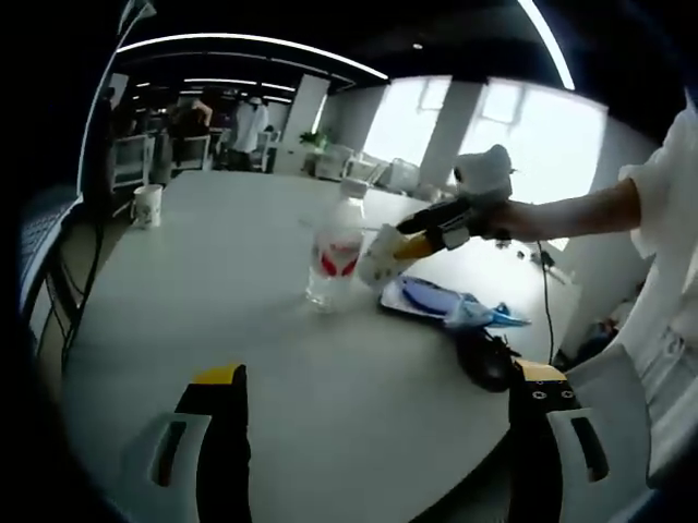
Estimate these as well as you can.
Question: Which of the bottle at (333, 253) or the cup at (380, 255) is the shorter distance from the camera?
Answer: The bottle

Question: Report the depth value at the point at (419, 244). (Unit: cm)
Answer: 27.8 centimeters

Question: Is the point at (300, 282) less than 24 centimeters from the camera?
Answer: No

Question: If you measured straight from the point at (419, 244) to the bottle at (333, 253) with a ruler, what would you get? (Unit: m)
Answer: 0.104 meters

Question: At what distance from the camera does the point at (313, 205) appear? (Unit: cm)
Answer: 71.3 centimeters

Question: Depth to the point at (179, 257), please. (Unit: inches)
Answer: 11.4 inches

